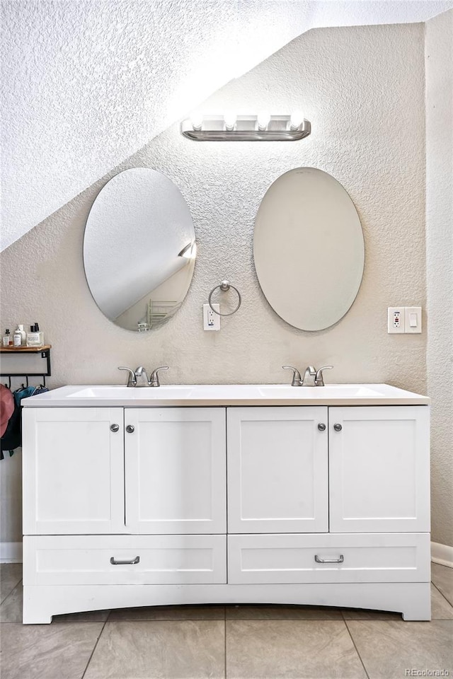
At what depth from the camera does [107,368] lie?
225cm

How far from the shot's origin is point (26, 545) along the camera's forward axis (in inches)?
69.1

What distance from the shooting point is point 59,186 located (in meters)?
2.20

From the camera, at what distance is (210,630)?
1.67 m

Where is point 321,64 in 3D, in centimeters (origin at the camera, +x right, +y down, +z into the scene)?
(44, -128, 223)

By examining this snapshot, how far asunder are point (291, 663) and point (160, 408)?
3.00 ft

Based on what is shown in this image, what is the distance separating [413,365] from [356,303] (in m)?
0.39

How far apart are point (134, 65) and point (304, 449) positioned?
164cm

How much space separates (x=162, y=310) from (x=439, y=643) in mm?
1645

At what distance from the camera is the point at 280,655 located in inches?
60.7

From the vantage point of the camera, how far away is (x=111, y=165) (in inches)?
87.9

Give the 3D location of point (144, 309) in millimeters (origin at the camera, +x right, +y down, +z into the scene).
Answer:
(-382, -139, 2234)

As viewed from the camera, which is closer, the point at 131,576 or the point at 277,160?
the point at 131,576

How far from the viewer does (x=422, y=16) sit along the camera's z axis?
2174 millimetres

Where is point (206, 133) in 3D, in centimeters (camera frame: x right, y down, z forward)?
(-9, -92, 215)

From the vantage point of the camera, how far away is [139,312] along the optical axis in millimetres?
2234

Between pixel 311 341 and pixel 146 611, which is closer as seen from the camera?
pixel 146 611

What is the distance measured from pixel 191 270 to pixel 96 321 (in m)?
0.50

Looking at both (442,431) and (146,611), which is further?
(442,431)

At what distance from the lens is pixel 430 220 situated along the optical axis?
223 cm

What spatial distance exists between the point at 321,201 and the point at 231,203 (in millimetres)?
420
